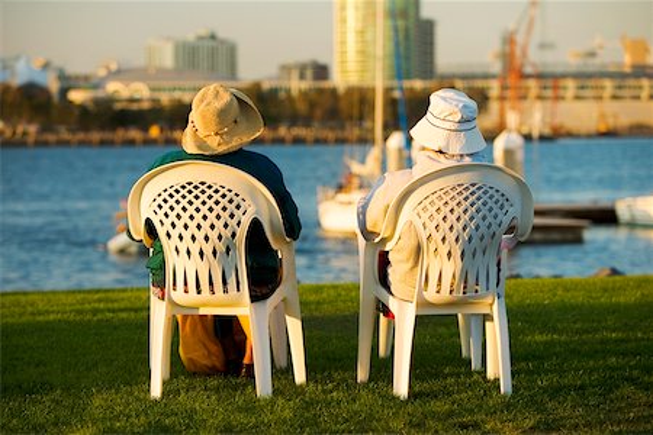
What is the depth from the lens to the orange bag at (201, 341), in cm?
755.1
